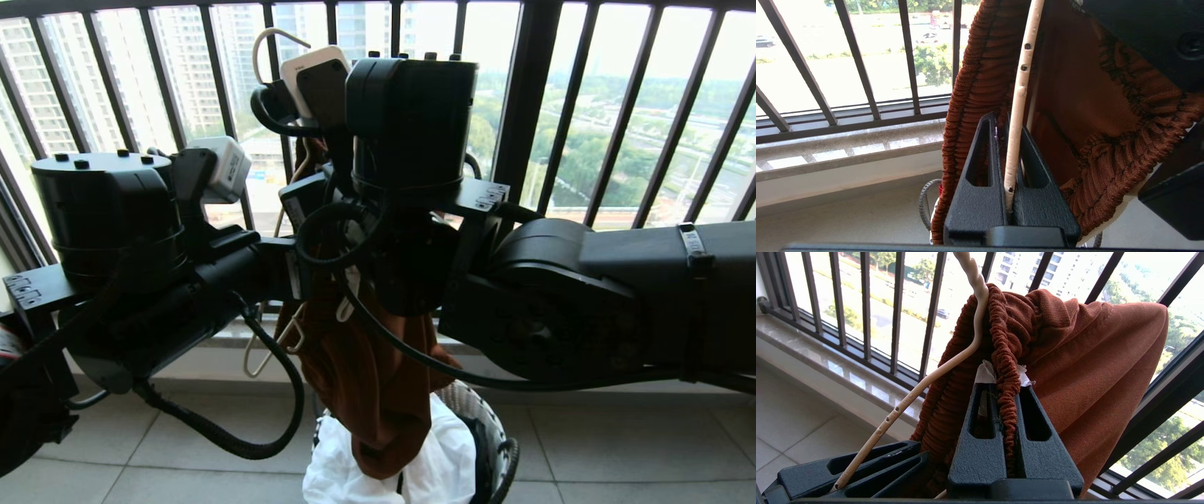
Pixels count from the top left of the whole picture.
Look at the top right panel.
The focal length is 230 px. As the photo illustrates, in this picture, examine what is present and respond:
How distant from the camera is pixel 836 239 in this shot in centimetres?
82.4

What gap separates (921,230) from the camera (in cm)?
88.4
